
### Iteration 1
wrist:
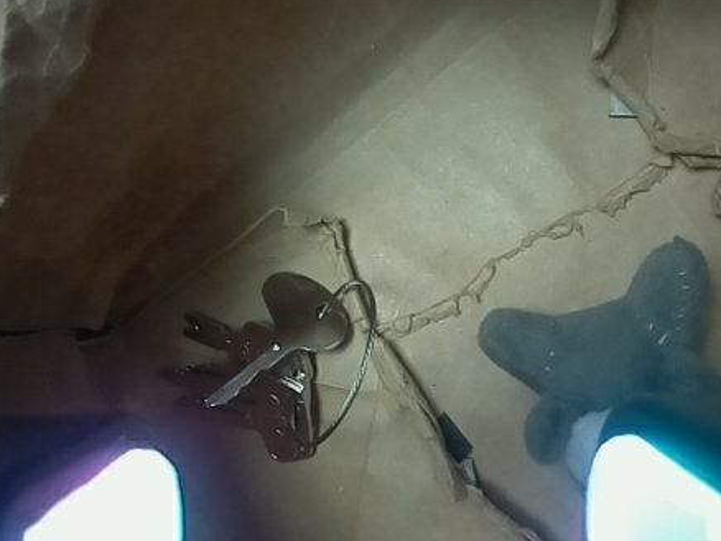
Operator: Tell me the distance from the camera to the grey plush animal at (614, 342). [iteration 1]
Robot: ~13.2 cm
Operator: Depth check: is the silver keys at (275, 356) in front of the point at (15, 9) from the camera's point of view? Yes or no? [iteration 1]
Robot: No

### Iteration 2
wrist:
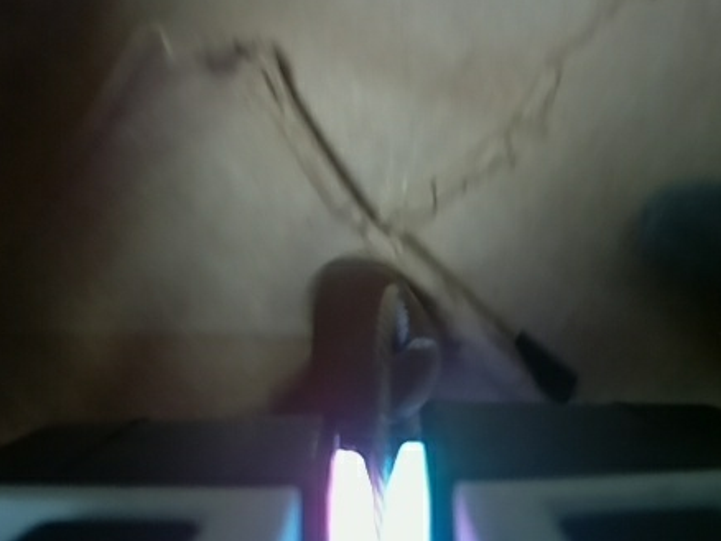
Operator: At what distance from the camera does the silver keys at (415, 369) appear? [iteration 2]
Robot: ~10.0 cm
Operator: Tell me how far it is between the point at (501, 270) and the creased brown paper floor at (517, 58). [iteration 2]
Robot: ~3.7 cm
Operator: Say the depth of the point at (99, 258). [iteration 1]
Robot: ~17.1 cm
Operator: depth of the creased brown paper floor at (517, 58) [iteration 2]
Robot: ~9.3 cm
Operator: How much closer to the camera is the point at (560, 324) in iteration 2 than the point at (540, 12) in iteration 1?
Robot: 6.6 cm
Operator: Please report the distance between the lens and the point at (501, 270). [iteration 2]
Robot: ~9.8 cm
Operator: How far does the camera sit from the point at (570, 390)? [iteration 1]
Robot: ~13.4 cm
